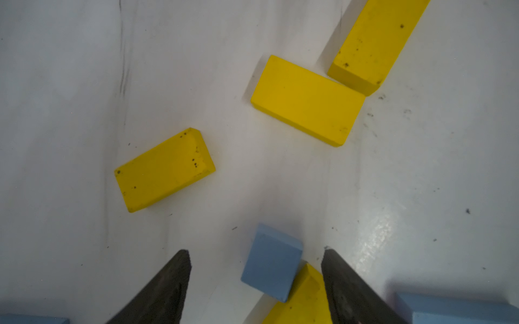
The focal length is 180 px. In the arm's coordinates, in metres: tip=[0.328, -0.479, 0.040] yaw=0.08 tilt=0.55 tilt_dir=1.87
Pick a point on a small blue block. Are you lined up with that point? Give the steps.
Small blue block: pixel (276, 250)
Spot straight below the gripper: (260, 250)
Gap right in the image ≈ 0.009 m
Gap up in the image ≈ 0.000 m
Image right, in the arm's axes = (cos(yaw), sin(yaw)) = (cos(0.08), sin(0.08)) = (0.997, 0.080)
Image up, in the arm's axes = (-sin(yaw), cos(yaw)) = (-0.080, 0.997)
Move = gap right × image right + gap up × image up = 0.009 × (0.997, 0.080) + 0.000 × (-0.080, 0.997) = (0.009, 0.001) m
New position = tip + move = (0.328, -0.479) + (0.009, 0.001) = (0.337, -0.478) m
Distance to move = √(0.009² + 0.001²) = 0.009 m
Lined up (within 0.02 m)? 0.009 < 0.02, so yes
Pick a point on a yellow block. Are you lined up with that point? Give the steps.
Yellow block: pixel (177, 162)
Spot straight below the gripper: (260, 250)
Gap right in the image ≈ -0.052 m
Gap up in the image ≈ 0.048 m
Image right, in the arm's axes = (cos(yaw), sin(yaw)) = (cos(0.08), sin(0.08)) = (0.997, 0.080)
Image up, in the arm's axes = (-sin(yaw), cos(yaw)) = (-0.080, 0.997)
Move = gap right × image right + gap up × image up = -0.052 × (0.997, 0.080) + 0.048 × (-0.080, 0.997) = (-0.056, 0.044) m
New position = tip + move = (0.328, -0.479) + (-0.056, 0.044) = (0.272, -0.435) m
Distance to move = √((-0.056)² + 0.044²) = 0.071 m
Lined up (within 0.02 m)? 0.071 ≥ 0.02, so no
